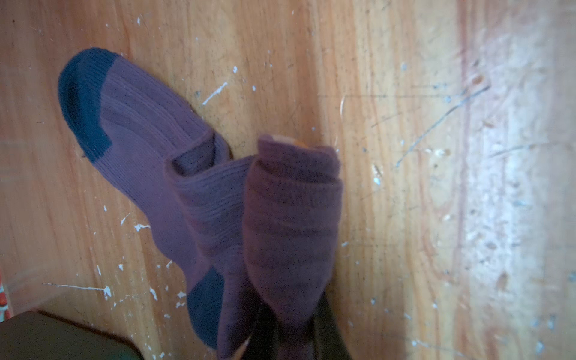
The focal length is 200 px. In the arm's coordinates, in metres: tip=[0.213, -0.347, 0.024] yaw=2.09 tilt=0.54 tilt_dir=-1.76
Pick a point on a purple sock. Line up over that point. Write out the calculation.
Purple sock: at (140, 140)
Where the gripper would land: (300, 274)
Offset right in the image: about -0.096 m
Offset up in the image: about 0.065 m
Image right, in the arm's axes = (cos(yaw), sin(yaw)) = (cos(2.09), sin(2.09)) = (-0.496, 0.868)
Image up, in the arm's axes = (-sin(yaw), cos(yaw)) = (-0.868, -0.496)
Move = offset right * image right + offset up * image up = -0.096 * (-0.496, 0.868) + 0.065 * (-0.868, -0.496) = (-0.009, -0.116) m
Goal = tip + move = (0.213, -0.347) + (-0.009, -0.116) = (0.204, -0.463) m
Distance to move = sqrt((-0.009)^2 + (-0.116)^2) = 0.116 m
Lined up to begin with (within 0.02 m)? 0.116 >= 0.02, so no
